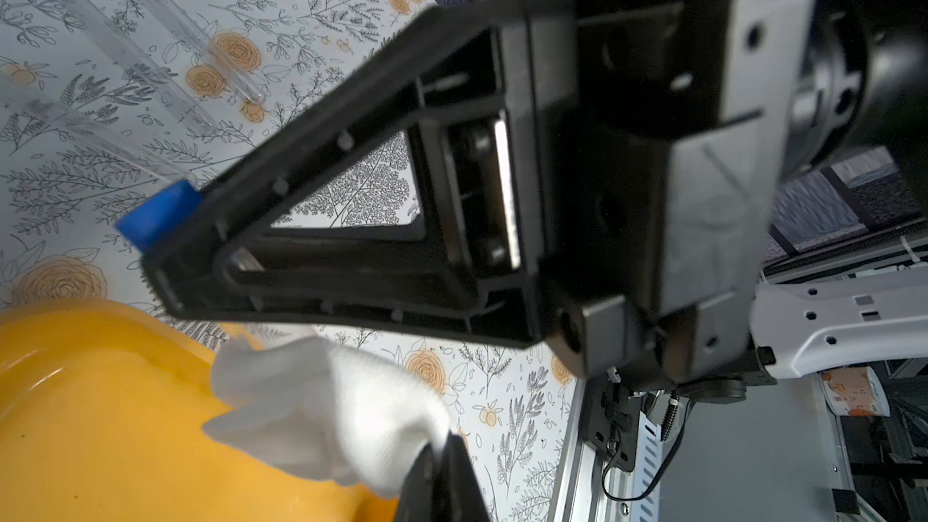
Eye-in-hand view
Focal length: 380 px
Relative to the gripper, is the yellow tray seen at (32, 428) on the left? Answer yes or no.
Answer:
Yes.
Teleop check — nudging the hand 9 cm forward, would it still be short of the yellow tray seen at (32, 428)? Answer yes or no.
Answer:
No.
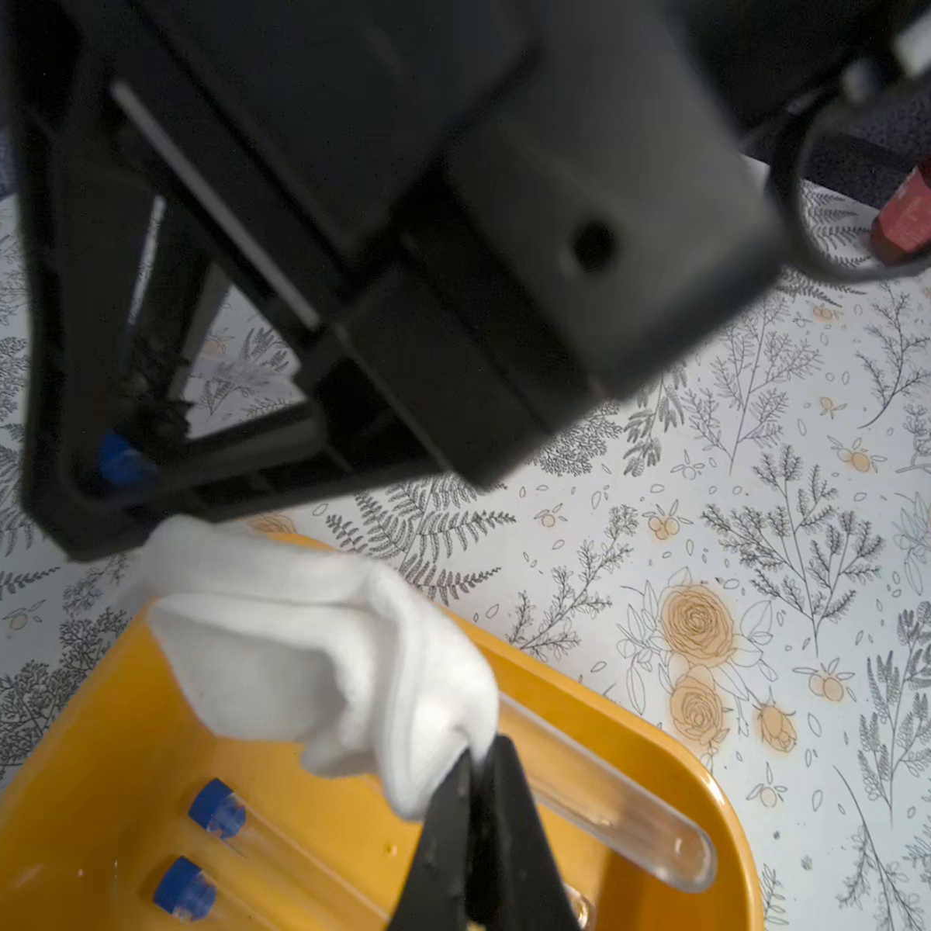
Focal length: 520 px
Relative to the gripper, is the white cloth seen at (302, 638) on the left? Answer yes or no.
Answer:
Yes.
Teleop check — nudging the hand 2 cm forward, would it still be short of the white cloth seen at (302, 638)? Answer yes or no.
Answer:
No.
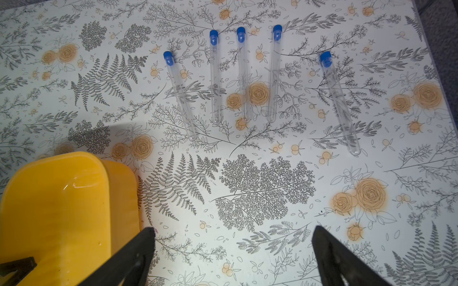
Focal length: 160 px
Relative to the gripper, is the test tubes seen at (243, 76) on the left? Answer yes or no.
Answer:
No.
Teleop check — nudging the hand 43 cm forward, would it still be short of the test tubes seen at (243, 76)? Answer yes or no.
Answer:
No.
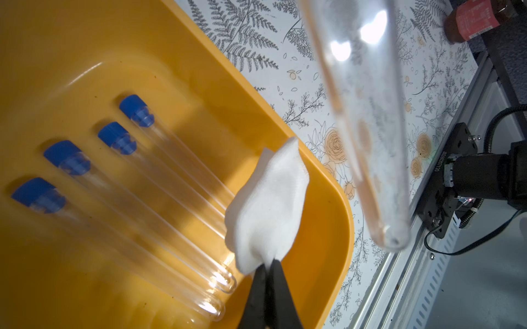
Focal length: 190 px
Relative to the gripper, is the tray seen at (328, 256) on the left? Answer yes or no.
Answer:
No.
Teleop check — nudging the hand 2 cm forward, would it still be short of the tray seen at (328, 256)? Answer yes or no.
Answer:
Yes.
